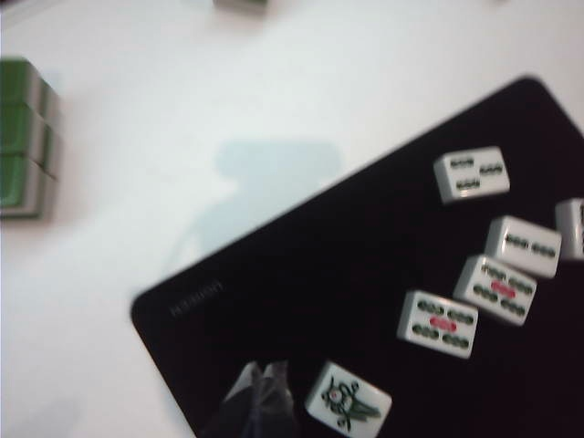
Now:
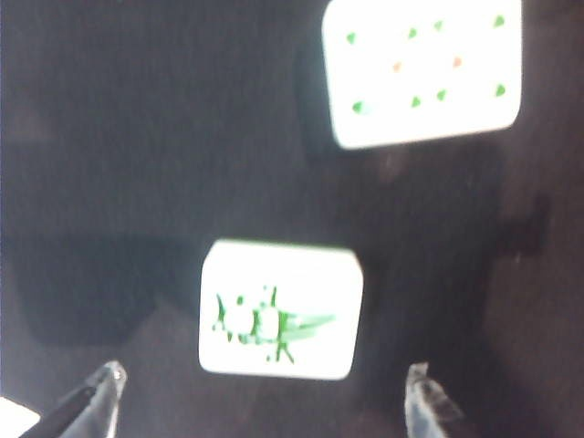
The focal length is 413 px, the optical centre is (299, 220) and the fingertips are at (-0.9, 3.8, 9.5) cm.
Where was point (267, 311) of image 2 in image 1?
[349, 397]
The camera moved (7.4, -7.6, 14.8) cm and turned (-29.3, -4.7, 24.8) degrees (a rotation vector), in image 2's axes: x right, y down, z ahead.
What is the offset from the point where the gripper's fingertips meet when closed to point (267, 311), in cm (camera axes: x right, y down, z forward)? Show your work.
In image 1: (349, 397)
Lens distortion: small
Corrected for the turn = (349, 397) rotated by (29.3, 4.7, -24.8) degrees = (402, 141)
Disparity in y = 141 - 311 = -170 px
Pixels from centre = 141 - 220 = -79 px
Depth = (focal length × move down - pixels from centre × move ahead) / disparity = (413 × (-7.6) - (-79) × 14.8) / (-170) = (-3138.8 - (-1169.2)) / (-170) = -1969.6 / (-170) = 11.6 cm
Right of the camera = (x - centre x) × depth / focal length = (267 - 299) × 11.6 / 413 = -0.9 cm
Down from the camera = (y - centre y) × depth / focal length = (311 - 220) × 11.6 / 413 = 2.6 cm
Offset = (right, down, depth) - fingertips = (-0.9, 2.6, 11.6) - (-0.9, 3.8, 9.5) = (0.0, -1.2, 2.1) cm
Between the fingers? no
